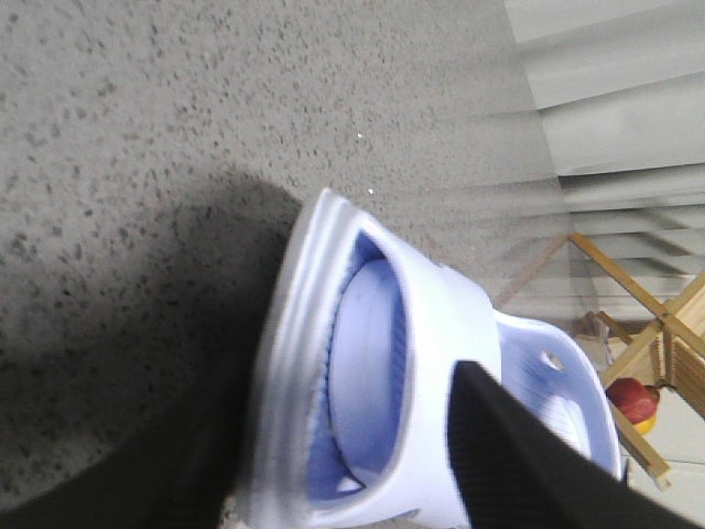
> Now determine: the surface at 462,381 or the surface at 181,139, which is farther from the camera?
The surface at 181,139.
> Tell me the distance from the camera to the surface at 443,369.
About 13.5 centimetres.
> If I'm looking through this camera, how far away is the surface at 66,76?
About 12.8 centimetres.
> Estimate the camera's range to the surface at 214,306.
About 16.7 centimetres.
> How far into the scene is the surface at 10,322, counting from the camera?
About 11.4 centimetres.
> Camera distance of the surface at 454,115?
About 39.5 centimetres.
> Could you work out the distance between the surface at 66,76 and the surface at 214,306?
About 7.4 centimetres.
